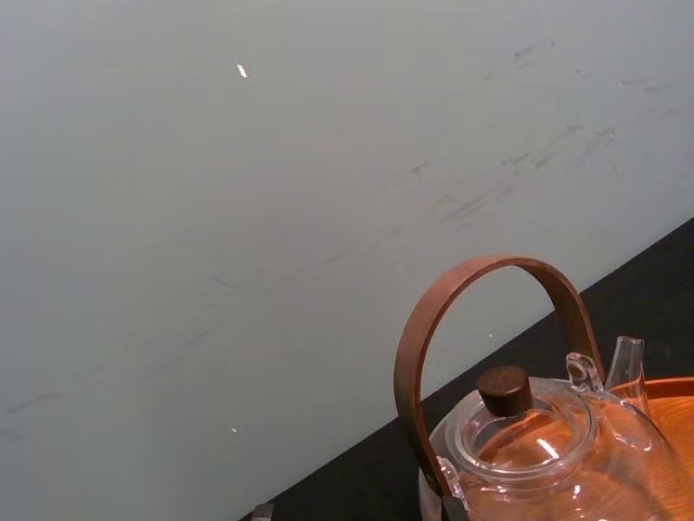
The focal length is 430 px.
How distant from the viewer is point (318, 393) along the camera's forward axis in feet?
1.44

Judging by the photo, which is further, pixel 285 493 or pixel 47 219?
pixel 285 493

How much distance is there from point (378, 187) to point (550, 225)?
206 millimetres

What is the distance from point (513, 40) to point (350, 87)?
0.576 feet

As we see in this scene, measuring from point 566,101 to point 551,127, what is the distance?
0.104ft

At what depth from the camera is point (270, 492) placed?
0.45 metres

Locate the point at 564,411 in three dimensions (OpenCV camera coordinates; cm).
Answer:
(10.1, 7.2, 20.3)

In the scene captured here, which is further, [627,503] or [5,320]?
[5,320]

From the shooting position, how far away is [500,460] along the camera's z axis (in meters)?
0.20

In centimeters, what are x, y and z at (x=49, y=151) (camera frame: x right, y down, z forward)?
(-24.4, -8.8, 34.4)

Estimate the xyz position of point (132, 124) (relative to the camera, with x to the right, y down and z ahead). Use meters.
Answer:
(-0.181, -0.113, 0.354)

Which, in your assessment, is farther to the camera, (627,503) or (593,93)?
(593,93)

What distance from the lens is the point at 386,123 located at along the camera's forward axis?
40.7 cm

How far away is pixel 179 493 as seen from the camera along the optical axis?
0.42 meters

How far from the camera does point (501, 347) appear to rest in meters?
0.48

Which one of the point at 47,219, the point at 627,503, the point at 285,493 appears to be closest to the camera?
the point at 627,503

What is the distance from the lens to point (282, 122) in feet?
1.25

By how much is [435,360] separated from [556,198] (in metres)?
0.22

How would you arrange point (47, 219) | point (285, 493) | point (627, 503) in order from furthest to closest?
point (285, 493), point (47, 219), point (627, 503)

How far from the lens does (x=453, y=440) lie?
21.7cm

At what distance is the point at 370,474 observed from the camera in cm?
40.8

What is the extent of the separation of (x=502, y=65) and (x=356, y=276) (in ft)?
0.84

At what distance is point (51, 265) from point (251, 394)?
8.26 inches
